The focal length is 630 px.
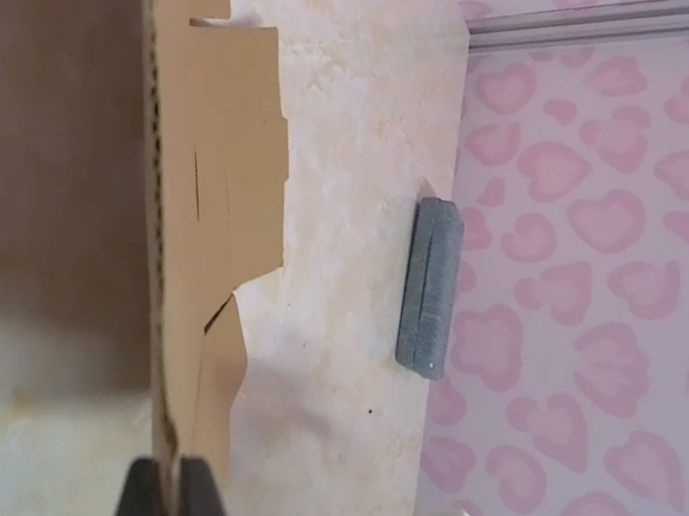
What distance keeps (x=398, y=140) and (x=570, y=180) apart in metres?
0.29

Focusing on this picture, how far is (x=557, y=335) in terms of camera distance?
0.82m

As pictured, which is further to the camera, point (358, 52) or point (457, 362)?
point (457, 362)

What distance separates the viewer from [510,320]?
835 millimetres

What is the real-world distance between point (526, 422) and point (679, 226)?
25.4 centimetres

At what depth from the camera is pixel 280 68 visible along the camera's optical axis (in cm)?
41.1

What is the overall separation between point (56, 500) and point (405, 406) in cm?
46.3

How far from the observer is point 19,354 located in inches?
9.67

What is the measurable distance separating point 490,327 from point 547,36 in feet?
1.15

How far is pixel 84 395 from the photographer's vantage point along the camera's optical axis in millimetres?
283

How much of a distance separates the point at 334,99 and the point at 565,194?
42.5 centimetres

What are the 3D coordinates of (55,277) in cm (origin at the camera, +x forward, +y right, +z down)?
(25.8, -12.4, 1.0)

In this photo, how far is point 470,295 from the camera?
0.85 m

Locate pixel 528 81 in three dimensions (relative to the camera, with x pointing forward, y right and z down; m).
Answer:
(0.891, 0.227, -0.220)

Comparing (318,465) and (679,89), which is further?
(679,89)

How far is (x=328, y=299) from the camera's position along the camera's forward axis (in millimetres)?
523

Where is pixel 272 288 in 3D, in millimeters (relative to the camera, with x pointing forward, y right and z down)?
(439, -51, 18)

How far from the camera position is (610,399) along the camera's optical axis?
2.581ft

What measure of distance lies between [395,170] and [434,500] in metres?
0.37

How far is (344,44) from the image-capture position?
52.0 centimetres

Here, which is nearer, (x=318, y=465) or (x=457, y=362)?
(x=318, y=465)
